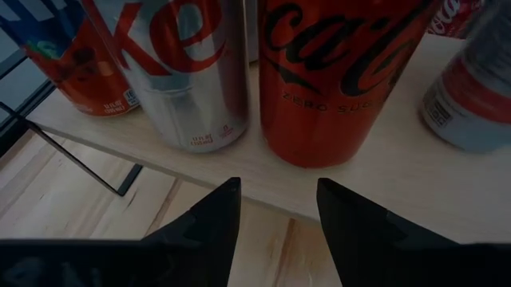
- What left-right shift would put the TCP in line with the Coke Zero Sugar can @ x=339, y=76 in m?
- Right 0.019 m
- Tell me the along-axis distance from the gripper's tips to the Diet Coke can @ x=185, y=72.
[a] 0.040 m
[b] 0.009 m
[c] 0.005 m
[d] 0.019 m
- [d]
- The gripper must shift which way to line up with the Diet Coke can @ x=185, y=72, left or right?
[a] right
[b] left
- [b]
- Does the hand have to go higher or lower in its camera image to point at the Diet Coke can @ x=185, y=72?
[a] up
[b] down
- [a]
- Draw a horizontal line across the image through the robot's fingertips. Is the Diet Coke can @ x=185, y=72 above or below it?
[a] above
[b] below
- [a]
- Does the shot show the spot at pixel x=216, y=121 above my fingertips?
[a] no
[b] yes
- [b]
